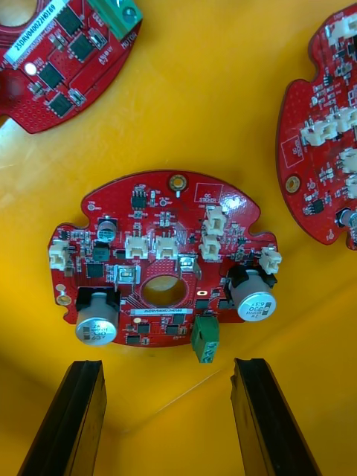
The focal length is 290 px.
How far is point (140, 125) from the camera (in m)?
0.106
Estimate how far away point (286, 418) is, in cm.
7.6
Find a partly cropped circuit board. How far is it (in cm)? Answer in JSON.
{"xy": [316, 154], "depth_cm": 10.3}
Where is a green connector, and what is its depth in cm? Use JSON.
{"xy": [204, 338], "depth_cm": 12.5}
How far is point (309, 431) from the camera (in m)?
0.116
